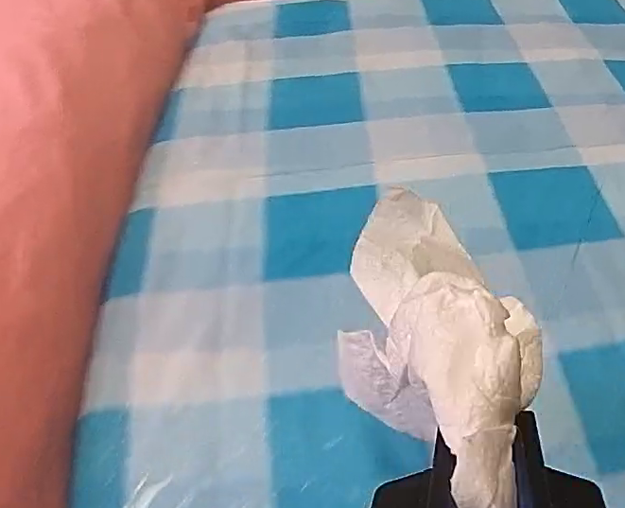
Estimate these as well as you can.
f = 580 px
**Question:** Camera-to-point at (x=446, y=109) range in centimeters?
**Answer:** Looking through the camera, the point at (x=446, y=109) is about 32.8 centimeters away.

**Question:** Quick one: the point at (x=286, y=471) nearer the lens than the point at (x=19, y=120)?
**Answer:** yes

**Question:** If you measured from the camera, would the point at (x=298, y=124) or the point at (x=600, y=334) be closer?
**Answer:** Comparing how far the point at (x=298, y=124) and the point at (x=600, y=334) are from the camera, the nearer is the point at (x=600, y=334).

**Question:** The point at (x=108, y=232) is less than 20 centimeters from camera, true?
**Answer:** no

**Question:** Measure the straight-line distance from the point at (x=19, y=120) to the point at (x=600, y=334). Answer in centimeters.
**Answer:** The segment joining the point at (x=19, y=120) and the point at (x=600, y=334) has a length of 31.6 centimeters.

